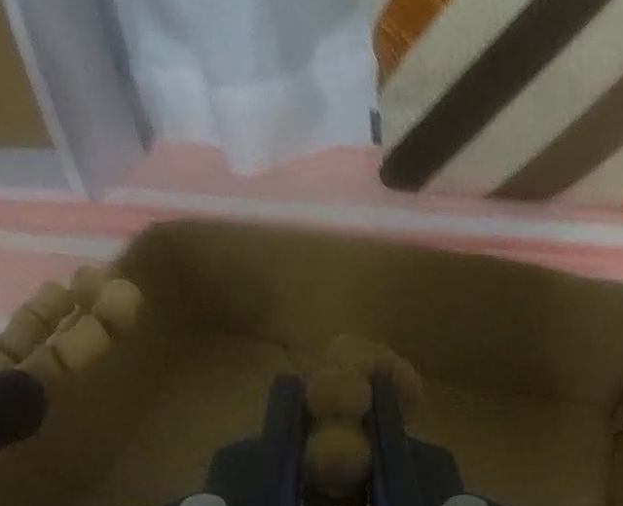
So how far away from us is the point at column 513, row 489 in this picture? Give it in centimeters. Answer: approx. 27 cm
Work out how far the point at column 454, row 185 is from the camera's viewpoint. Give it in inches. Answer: approx. 19 in
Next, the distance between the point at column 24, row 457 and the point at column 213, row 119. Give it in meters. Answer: approx. 0.37 m
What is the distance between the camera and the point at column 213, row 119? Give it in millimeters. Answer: approx. 550 mm
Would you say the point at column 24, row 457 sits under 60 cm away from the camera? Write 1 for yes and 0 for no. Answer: 1
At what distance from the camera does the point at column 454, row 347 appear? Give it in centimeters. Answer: approx. 31 cm
